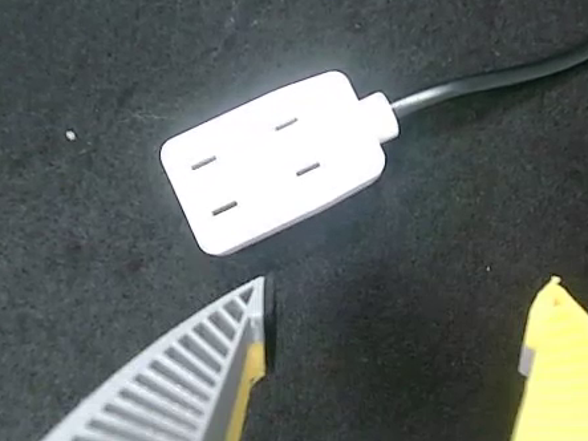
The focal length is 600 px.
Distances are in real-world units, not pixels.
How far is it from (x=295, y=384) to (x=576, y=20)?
0.400 ft

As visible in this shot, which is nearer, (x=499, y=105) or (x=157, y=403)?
(x=157, y=403)

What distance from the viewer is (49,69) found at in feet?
0.53

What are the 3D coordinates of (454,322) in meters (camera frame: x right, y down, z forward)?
(0.042, 0.026, 0.158)

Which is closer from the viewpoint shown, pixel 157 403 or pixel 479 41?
pixel 157 403

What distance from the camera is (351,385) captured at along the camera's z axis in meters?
0.16

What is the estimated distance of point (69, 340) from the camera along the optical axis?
0.16m

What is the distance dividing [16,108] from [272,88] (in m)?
0.07

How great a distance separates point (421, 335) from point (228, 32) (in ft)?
0.31

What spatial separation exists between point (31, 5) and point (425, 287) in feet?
0.43

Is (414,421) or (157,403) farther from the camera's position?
(414,421)

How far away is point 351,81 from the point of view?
0.16m

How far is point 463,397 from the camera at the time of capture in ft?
0.52

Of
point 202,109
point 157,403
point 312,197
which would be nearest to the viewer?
point 157,403

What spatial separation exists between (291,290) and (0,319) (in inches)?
3.01

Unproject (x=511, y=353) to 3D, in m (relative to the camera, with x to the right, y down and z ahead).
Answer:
(0.056, 0.035, 0.157)

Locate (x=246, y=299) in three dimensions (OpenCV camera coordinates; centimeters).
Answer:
(-0.9, 1.5, 11.9)

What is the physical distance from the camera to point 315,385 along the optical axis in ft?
0.52

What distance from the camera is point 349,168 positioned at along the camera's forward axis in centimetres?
14.2

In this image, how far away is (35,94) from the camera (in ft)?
0.53

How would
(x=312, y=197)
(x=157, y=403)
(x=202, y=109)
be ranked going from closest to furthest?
1. (x=157, y=403)
2. (x=312, y=197)
3. (x=202, y=109)

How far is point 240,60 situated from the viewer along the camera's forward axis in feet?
0.53

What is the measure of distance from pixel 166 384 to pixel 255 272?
0.217 ft
